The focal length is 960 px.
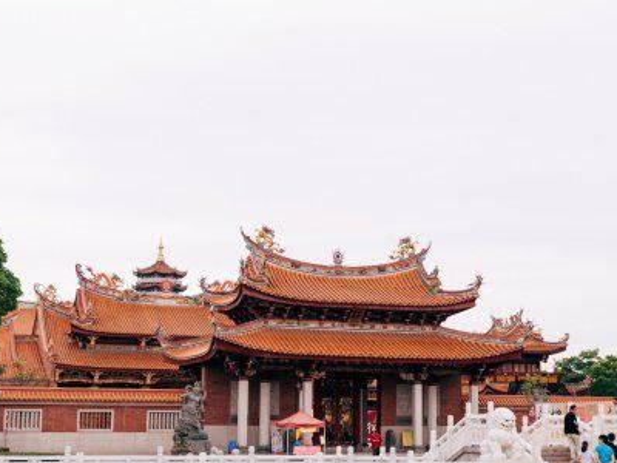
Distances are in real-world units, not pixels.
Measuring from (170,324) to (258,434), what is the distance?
14.5m

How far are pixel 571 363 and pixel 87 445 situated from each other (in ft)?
155

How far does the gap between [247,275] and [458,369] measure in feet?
31.7

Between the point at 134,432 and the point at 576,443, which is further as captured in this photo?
the point at 134,432

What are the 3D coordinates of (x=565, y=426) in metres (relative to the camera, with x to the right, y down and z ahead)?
(7.01, 5.33, 25.84)

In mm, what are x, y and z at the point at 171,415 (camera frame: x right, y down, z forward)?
(-5837, 7913, 41687)

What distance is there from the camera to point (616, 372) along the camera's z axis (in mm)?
69487

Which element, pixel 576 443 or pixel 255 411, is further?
pixel 255 411

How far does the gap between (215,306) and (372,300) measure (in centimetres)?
700

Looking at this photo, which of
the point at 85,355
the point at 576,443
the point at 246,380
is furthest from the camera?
the point at 85,355

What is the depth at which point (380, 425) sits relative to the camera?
128ft

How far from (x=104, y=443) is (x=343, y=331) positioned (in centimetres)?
1100

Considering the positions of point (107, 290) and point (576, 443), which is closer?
point (576, 443)

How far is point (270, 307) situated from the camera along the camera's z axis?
38.8 metres

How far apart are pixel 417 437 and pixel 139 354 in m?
16.4

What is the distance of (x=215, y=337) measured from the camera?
3542 cm

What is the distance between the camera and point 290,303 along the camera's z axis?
3839cm

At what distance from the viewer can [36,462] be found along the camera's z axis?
22.4 meters

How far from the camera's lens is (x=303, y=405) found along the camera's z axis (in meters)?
37.1

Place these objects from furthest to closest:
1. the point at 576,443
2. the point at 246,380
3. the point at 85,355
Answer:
the point at 85,355
the point at 246,380
the point at 576,443

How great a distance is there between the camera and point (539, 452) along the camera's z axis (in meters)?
24.4

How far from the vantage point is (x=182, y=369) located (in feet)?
139

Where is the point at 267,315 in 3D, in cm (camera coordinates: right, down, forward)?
(-165, 342, 3923)
